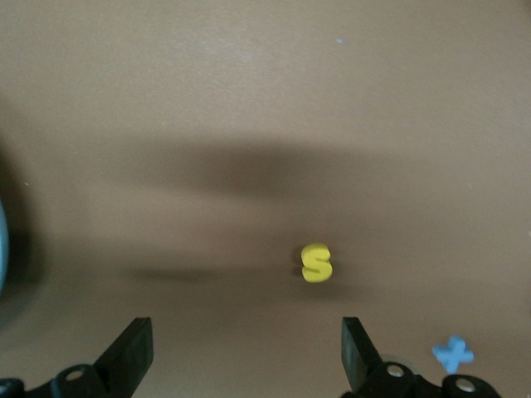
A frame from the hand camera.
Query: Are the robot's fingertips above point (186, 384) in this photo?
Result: yep
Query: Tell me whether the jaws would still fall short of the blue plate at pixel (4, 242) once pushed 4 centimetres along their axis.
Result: nope
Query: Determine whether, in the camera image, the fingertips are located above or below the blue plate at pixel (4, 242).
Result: below
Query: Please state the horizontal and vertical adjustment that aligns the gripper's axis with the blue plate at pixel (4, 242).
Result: left by 14.0 centimetres; up by 3.8 centimetres
